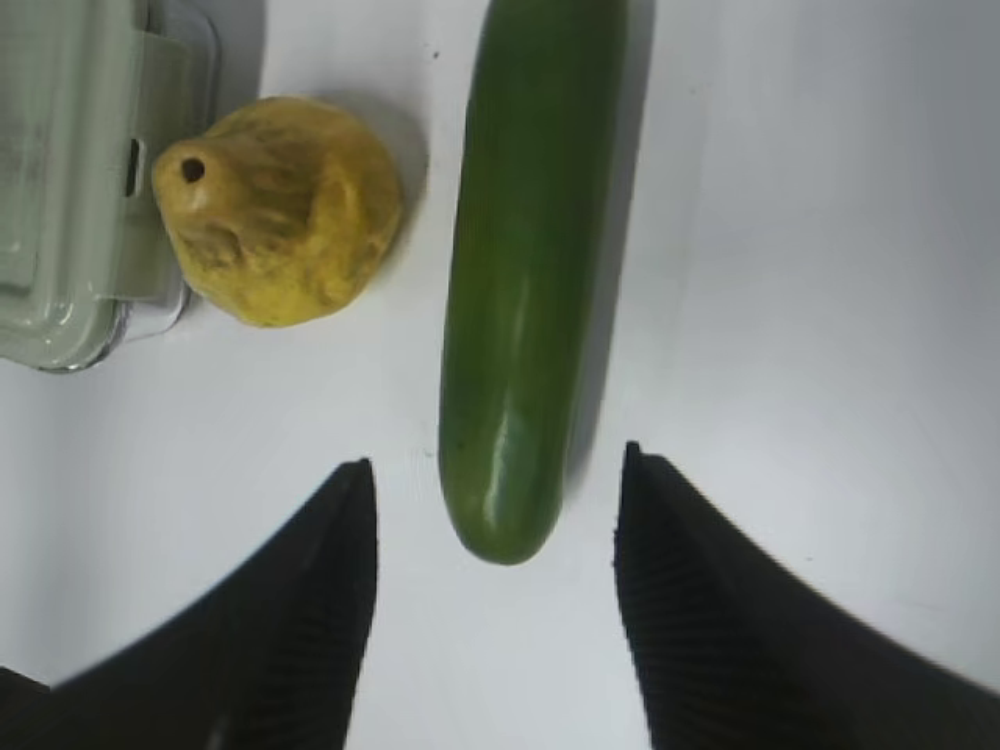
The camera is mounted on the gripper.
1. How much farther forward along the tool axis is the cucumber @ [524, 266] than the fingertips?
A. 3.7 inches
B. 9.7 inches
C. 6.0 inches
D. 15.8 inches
A. 3.7 inches
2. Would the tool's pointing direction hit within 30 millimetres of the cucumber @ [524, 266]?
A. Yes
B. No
A. Yes
